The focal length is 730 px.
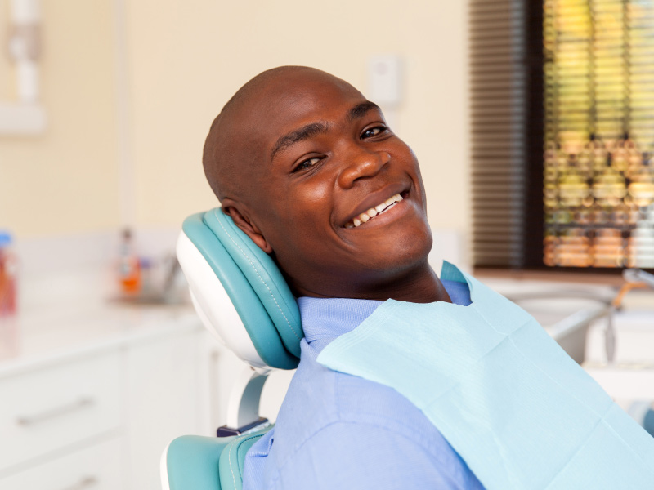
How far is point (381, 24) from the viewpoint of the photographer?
2328mm

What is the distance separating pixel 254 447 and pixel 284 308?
18 centimetres

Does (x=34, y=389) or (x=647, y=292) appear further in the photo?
(x=647, y=292)

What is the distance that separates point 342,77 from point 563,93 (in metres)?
0.69

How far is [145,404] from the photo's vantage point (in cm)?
208

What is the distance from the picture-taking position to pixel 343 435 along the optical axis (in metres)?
0.68

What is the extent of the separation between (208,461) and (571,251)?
168cm

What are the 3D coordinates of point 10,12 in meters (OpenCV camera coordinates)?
(-1.01, -0.74, 2.34)

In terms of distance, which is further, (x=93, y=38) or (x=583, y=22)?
(x=93, y=38)

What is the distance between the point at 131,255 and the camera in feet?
8.64

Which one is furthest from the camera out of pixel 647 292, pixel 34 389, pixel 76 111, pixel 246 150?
pixel 76 111

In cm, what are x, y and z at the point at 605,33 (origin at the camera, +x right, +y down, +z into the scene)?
(83, -63, 217)

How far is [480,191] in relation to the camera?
7.67 ft

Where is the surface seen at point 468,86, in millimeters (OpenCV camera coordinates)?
(446, -500, 2311)

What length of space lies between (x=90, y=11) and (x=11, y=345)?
136 centimetres

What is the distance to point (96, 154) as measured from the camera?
267 centimetres

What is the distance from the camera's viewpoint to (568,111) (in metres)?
2.24

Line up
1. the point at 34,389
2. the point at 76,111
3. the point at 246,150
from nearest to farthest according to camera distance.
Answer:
the point at 246,150
the point at 34,389
the point at 76,111

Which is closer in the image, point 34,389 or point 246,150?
point 246,150

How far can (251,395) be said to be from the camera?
41.5 inches

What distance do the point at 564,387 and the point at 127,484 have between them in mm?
1496

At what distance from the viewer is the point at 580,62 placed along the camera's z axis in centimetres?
221

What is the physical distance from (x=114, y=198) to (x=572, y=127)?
5.39ft
